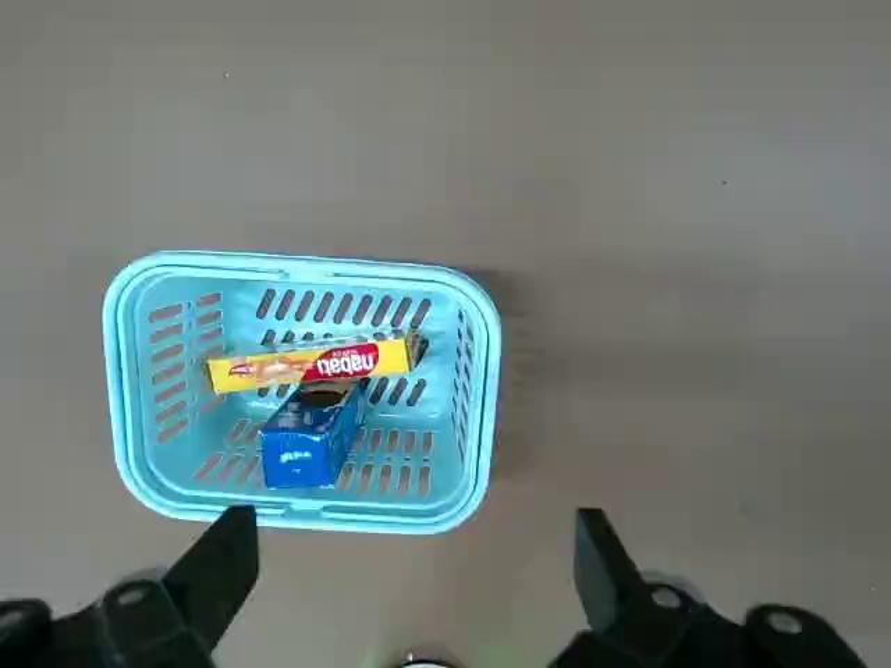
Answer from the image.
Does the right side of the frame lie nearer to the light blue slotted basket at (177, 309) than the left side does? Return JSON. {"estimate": "no"}
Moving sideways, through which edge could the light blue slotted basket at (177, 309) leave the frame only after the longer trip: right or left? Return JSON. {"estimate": "right"}
